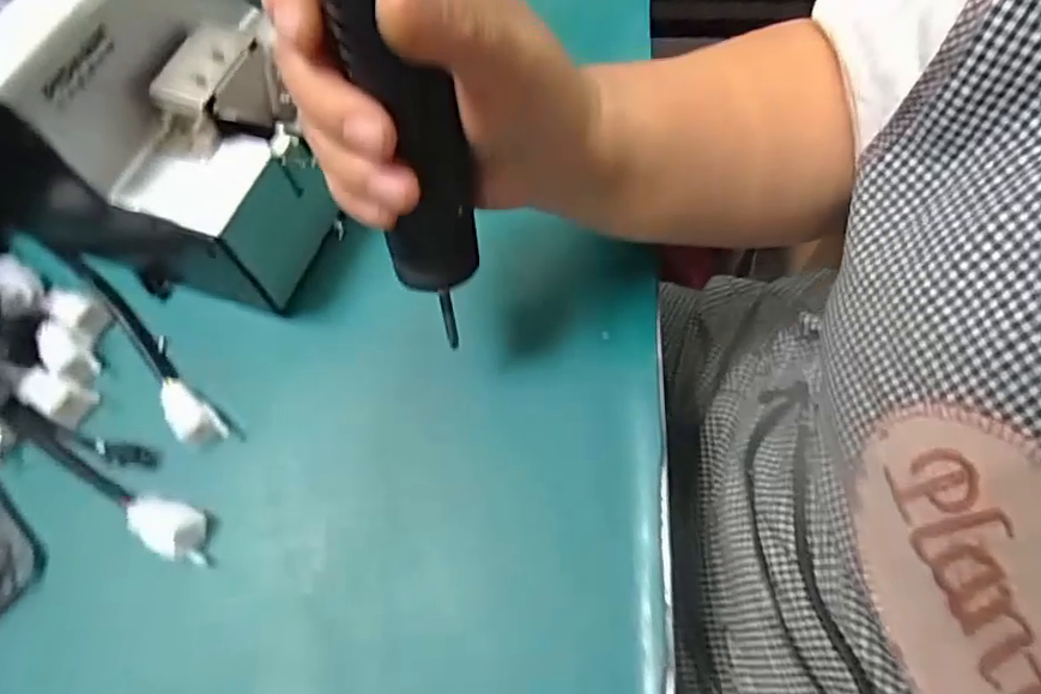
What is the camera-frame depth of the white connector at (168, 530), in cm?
30.4
